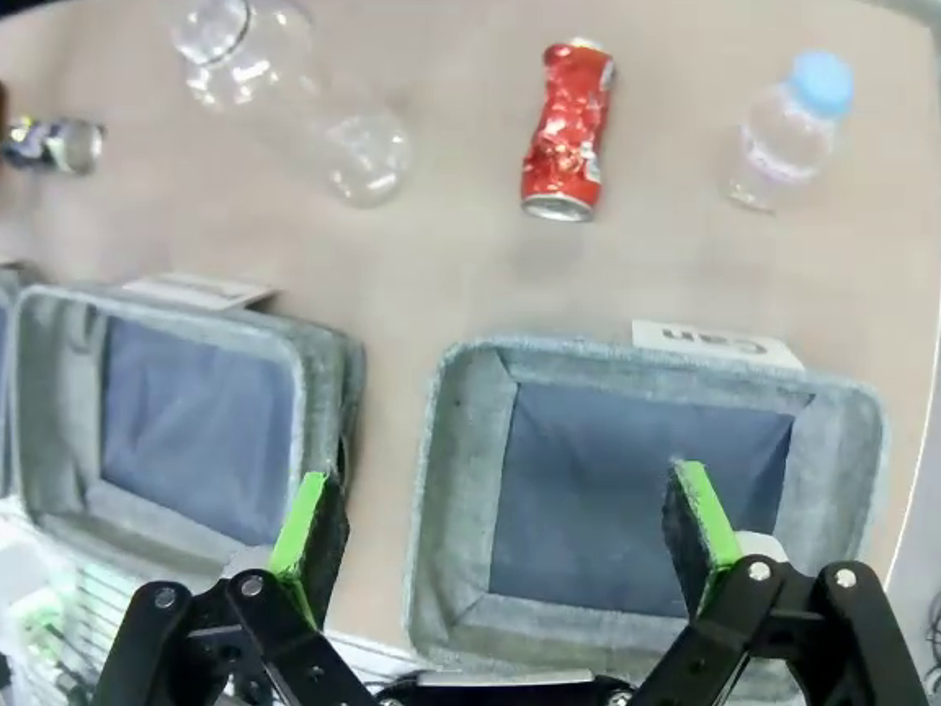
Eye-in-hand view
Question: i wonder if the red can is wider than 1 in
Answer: yes

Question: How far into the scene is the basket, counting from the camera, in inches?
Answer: 16.1 in

